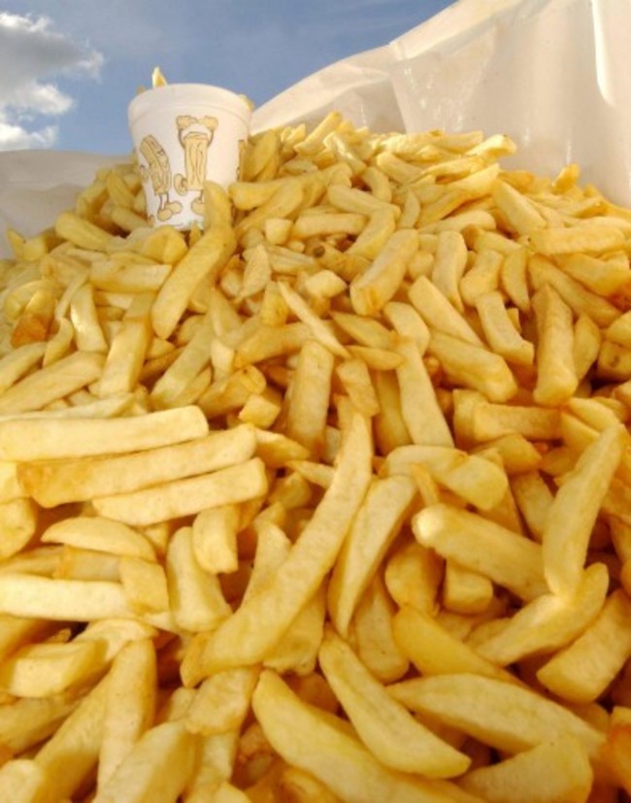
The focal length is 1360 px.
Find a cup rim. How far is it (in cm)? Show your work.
Pixel: (184, 99)
Endpoints: (132, 98), (245, 98)
Span in pixels = 245 - 132 = 113 px
Actual span ≈ 8.6 cm
Depth = focal length * actual span / span in pixels = 1360 * 8.6 / 113 = 103.5 cm
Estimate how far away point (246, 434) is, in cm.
79.1
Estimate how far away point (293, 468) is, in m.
0.808
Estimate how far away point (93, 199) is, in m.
1.139
